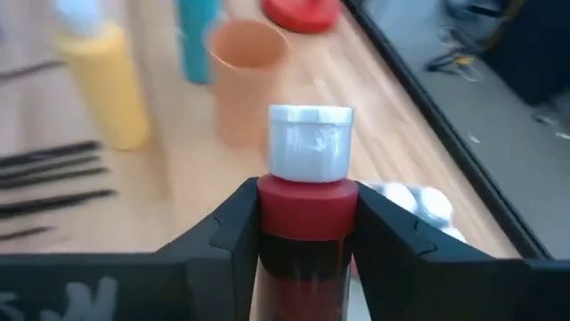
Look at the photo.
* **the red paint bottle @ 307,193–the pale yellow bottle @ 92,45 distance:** 22 cm.
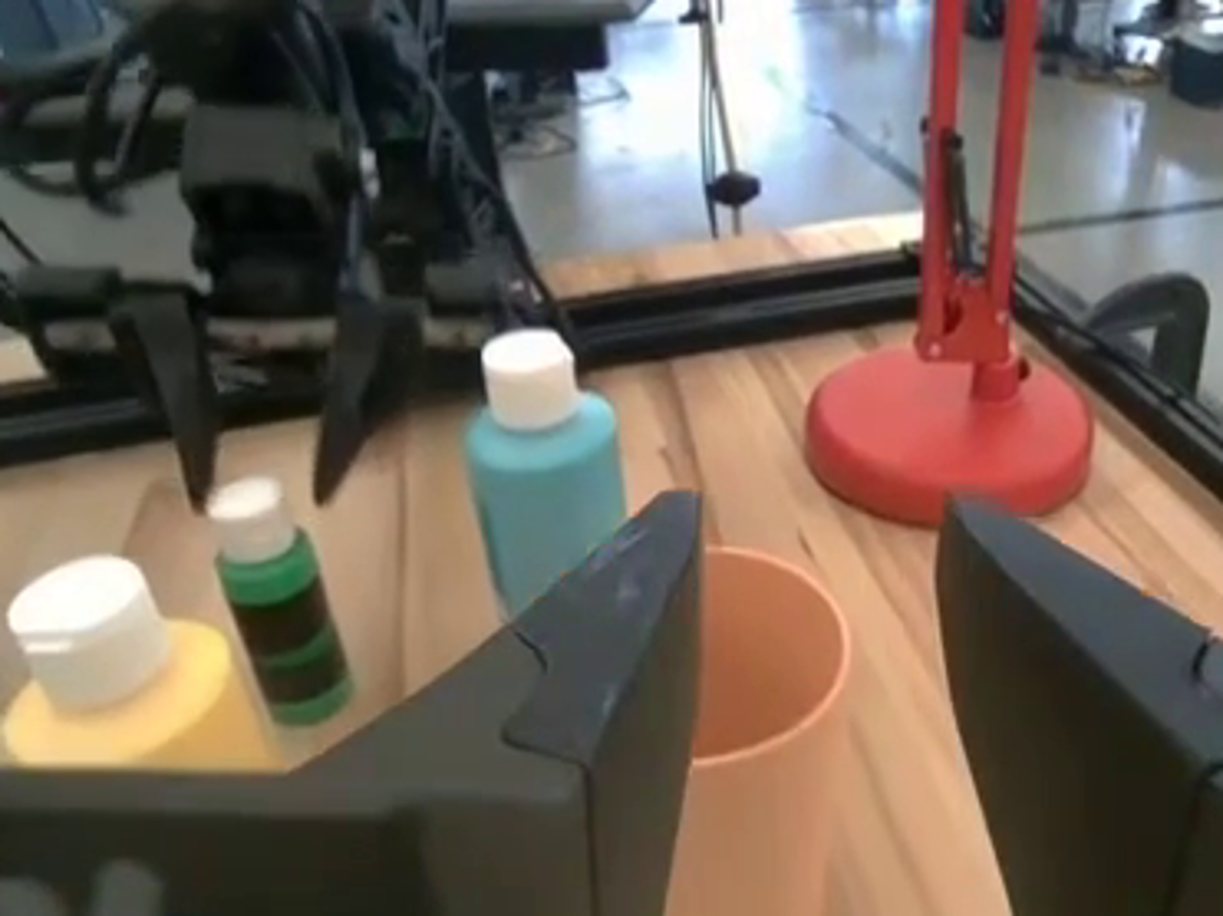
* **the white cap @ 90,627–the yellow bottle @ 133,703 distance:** 2 cm.
